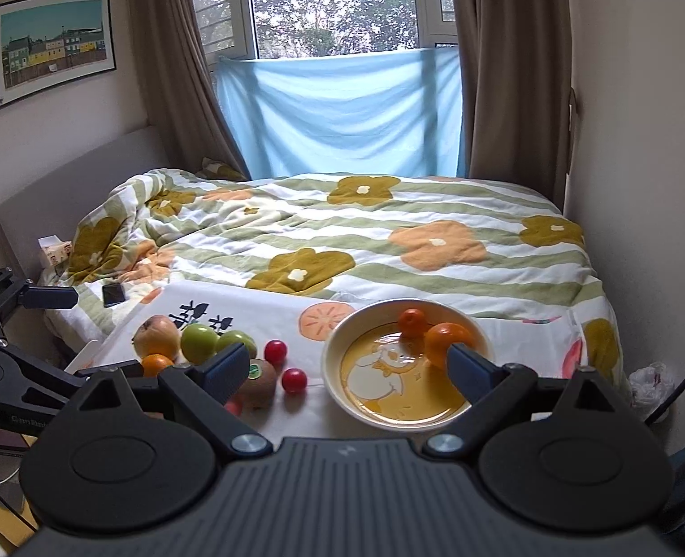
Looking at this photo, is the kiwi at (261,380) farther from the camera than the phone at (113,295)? nope
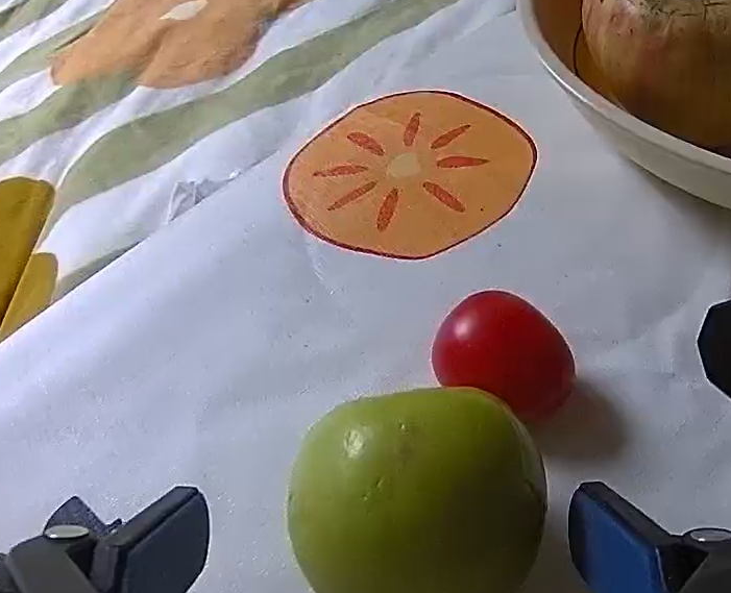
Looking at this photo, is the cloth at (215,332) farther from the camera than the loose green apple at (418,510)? yep
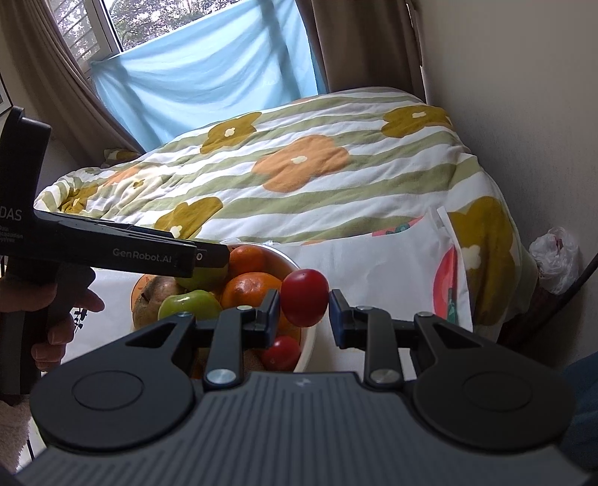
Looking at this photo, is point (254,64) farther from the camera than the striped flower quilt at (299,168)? yep
